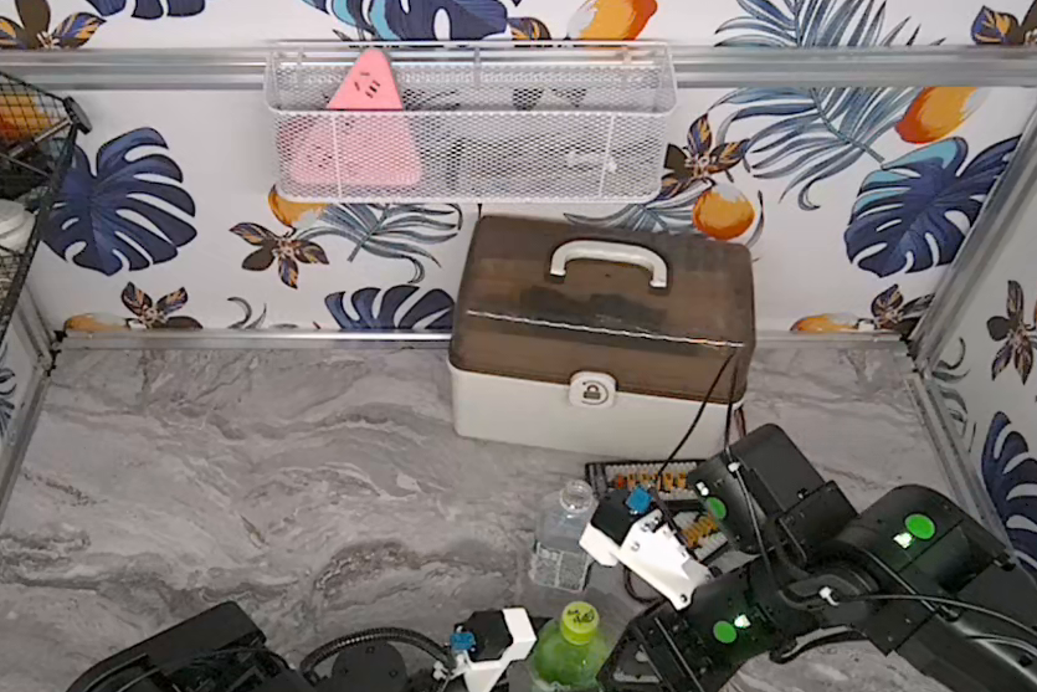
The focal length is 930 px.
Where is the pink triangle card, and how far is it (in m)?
(364, 138), 0.920 m
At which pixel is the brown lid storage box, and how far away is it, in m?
(564, 336), 0.968 m
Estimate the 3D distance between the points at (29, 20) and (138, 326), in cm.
44.0
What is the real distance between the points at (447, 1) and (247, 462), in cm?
55.3
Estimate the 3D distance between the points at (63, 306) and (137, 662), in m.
0.842
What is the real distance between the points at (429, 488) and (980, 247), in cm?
72.2
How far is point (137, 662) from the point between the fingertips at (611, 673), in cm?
35.3
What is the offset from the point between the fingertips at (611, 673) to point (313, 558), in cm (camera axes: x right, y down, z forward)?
-27.0, -4.7, 32.9
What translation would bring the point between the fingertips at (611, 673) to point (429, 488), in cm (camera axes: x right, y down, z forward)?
-14.1, -12.1, 38.8
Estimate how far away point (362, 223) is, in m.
1.148
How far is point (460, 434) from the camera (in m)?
1.123
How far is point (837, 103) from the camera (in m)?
1.007
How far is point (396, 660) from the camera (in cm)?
70.9
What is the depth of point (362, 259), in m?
1.192
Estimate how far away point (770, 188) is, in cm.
109.4
